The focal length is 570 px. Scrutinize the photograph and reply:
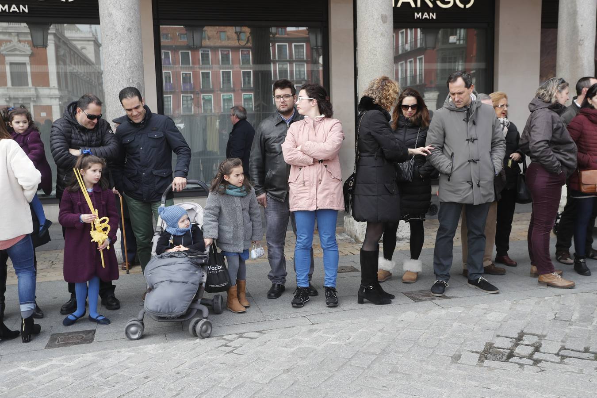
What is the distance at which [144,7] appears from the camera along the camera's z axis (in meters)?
9.59

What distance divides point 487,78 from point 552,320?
7845 mm

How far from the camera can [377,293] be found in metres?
5.16

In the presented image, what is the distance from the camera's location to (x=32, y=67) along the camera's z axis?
963 cm

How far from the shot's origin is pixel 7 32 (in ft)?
30.7

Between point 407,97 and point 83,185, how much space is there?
9.89ft

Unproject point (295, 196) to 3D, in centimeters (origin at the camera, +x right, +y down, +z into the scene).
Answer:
(-3, -2, 499)

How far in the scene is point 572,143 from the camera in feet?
17.9

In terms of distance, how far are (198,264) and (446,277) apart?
2.41 meters

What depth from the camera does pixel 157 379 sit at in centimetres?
373

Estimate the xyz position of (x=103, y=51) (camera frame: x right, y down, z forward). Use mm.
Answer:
(-2365, -1785, 6945)

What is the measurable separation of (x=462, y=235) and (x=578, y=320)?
1.66 metres

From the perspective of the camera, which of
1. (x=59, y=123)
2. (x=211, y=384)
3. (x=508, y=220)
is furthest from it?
(x=508, y=220)

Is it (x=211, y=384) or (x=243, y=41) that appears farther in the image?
(x=243, y=41)

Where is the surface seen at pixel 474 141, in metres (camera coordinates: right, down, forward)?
(1.60, -0.52, 5.22)

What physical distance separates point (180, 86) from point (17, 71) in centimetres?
267

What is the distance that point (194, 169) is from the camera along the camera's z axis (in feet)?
34.3

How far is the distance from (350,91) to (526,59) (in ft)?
12.1

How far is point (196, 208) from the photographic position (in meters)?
5.05

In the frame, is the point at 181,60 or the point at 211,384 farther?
the point at 181,60

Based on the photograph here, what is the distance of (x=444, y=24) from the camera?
11125 millimetres

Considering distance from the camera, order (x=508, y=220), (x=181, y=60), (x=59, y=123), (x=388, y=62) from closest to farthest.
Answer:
(x=59, y=123) < (x=508, y=220) < (x=388, y=62) < (x=181, y=60)

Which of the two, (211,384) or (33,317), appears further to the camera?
(33,317)
